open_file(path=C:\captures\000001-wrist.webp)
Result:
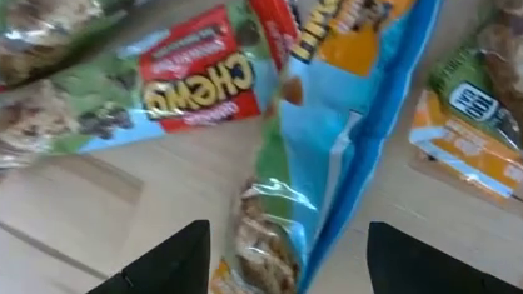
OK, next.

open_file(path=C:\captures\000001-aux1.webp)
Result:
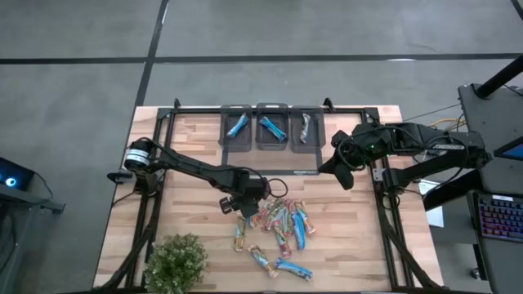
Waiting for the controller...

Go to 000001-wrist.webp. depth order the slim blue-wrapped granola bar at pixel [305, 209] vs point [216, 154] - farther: Point [216, 154].
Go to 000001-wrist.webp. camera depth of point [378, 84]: 11.4 centimetres.
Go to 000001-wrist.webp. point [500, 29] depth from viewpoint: 10.2 centimetres.
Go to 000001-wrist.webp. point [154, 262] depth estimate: 7.8 centimetres.
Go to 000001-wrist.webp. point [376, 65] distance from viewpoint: 11.0 centimetres.
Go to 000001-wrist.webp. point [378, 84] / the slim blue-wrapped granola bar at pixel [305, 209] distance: 4.0 centimetres.
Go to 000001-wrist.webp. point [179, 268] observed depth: 7.6 centimetres.
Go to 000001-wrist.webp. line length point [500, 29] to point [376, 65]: 3.1 centimetres.
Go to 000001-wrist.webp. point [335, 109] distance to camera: 11.2 centimetres.
